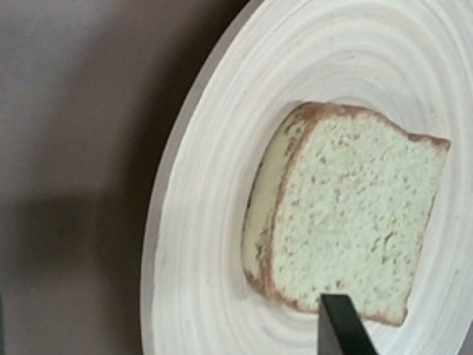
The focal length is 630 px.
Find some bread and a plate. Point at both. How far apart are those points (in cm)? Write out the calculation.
Bread: pixel (347, 183), depth ≈ 33.1 cm
Plate: pixel (376, 23), depth ≈ 34.4 cm
Gap across the image ≈ 8.7 cm
Depth gap = 34.4 − 33.1 = 1.3 cm
Straight-line distance = √(gap across the image² + depth gap²) = √(8.7² + 1.3²) = 8.8 cm
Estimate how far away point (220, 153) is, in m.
0.279
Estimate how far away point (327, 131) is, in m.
0.315
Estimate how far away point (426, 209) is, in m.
0.385
